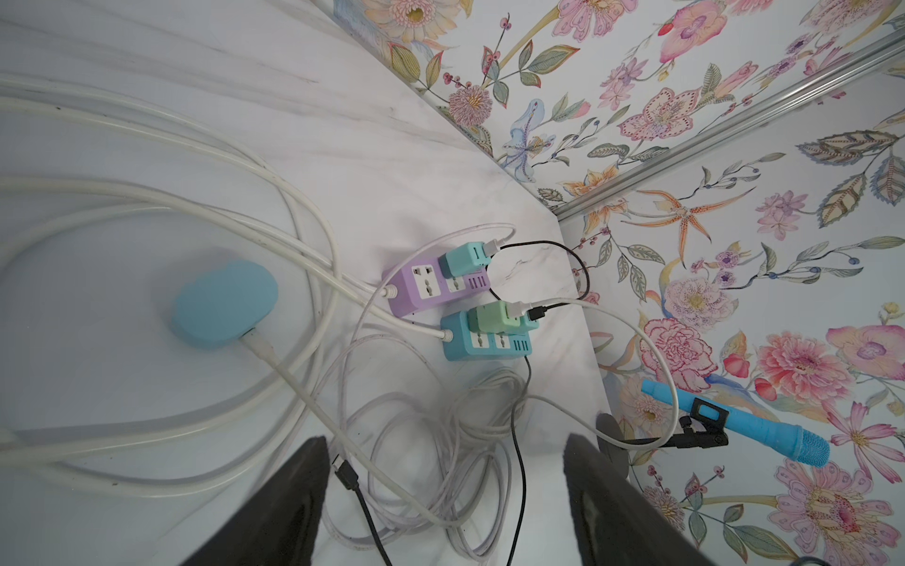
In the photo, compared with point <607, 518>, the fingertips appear higher.
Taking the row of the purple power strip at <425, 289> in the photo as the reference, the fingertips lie below it.
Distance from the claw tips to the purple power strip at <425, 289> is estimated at 23.7 centimeters.
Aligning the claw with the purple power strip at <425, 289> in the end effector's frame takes 2.3 centimeters left and 7.2 centimeters down.
